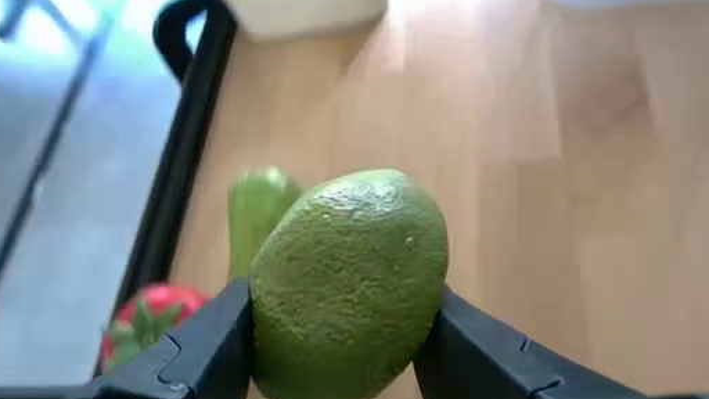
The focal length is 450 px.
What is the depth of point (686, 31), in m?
0.27
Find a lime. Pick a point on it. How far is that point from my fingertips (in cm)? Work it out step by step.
Where the fingertips would meet: pixel (337, 297), depth ≈ 11.0 cm
Lime: pixel (349, 291), depth ≈ 8.4 cm
Forward = object depth - fingertip depth = 8.4 - 11.0 = -2.6 cm
Right of the fingertips ≈ 0.0 cm
Down from the fingertips ≈ -0.5 cm
Straight-line distance = √(forward² + right² + down²) = √((-2.6)² + 0.0² + (-0.5)²) = 2.6 cm
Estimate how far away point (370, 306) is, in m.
0.08
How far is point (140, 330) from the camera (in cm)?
21.6
